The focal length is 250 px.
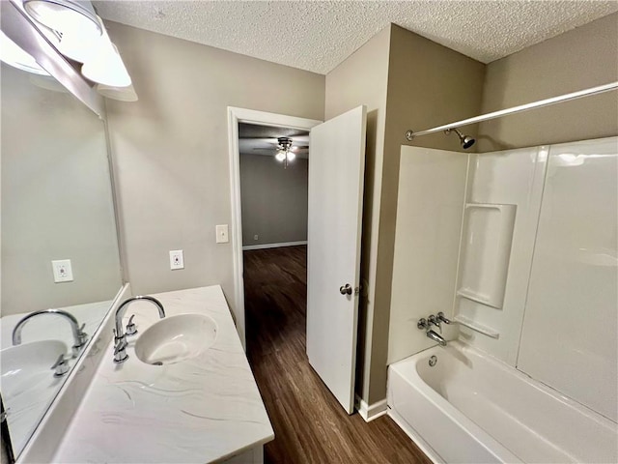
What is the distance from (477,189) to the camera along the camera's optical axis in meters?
1.76

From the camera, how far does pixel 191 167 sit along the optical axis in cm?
160

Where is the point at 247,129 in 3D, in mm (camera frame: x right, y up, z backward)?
(-863, 1447, -3523)

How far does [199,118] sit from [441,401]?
2196mm

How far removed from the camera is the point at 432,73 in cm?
149

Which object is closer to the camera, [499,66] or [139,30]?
[139,30]

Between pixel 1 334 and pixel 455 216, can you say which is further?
pixel 455 216

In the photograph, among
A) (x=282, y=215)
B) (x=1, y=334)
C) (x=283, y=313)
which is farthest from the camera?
(x=282, y=215)

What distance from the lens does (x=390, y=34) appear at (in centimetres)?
131

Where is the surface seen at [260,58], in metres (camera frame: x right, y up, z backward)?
(-0.33, 1.16, -1.68)

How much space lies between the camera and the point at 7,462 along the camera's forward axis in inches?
21.2

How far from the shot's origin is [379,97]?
4.62 ft

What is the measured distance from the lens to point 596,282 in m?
1.27

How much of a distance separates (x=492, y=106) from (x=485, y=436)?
1.95 meters

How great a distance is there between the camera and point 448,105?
1.60m

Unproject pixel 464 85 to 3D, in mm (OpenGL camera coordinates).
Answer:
(1026, 963, -1648)

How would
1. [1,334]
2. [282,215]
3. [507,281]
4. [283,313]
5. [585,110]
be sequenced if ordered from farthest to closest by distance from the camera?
[282,215], [283,313], [507,281], [585,110], [1,334]

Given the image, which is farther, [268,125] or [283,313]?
[283,313]

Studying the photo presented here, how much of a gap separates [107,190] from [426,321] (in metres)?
2.15

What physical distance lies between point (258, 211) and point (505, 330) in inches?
209

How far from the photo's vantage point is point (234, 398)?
87 centimetres

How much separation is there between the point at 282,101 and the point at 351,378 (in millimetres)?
1945

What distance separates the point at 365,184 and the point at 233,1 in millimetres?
1125
